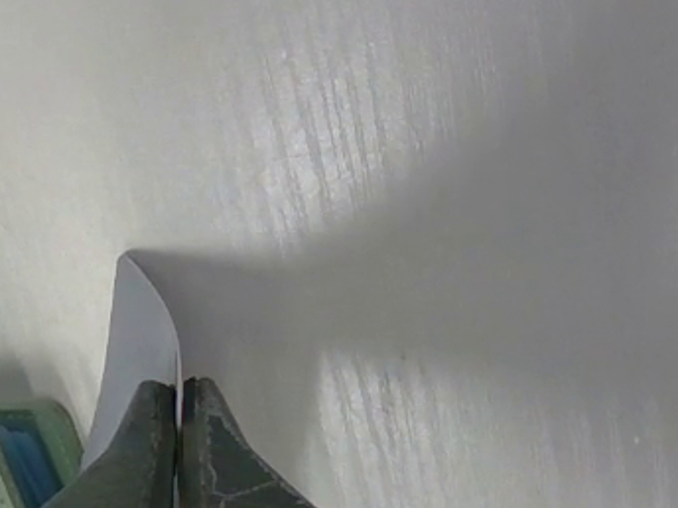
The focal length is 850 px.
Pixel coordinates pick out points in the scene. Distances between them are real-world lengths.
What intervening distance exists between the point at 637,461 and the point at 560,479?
0.50 inches

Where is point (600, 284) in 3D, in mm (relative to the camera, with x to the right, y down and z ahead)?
(39, 5, 138)

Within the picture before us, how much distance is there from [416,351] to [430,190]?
0.029 m

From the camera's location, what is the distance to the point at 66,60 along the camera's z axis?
15.1cm

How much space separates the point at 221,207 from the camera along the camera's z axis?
0.153 m

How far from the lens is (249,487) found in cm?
9.3

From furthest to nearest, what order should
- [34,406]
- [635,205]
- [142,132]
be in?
1. [34,406]
2. [142,132]
3. [635,205]

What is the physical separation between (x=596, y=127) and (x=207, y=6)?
62mm

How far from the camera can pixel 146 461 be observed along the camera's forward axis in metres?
0.099

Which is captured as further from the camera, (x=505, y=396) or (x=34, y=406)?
(x=34, y=406)

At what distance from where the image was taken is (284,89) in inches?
5.56

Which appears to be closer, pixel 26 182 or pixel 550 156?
pixel 550 156

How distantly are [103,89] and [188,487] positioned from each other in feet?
0.278

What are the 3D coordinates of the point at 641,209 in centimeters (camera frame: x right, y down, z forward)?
(4.3, -0.6, 13.2)

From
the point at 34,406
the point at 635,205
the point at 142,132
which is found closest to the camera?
the point at 635,205

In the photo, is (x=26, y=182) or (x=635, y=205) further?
(x=26, y=182)

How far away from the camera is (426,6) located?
130 mm

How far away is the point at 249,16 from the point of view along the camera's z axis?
139 millimetres

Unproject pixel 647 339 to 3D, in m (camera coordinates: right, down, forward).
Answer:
(0.046, 0.013, 0.138)

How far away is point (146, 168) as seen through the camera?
0.154 metres

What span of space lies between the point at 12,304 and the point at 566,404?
0.368 ft

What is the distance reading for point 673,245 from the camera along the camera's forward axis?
0.435ft
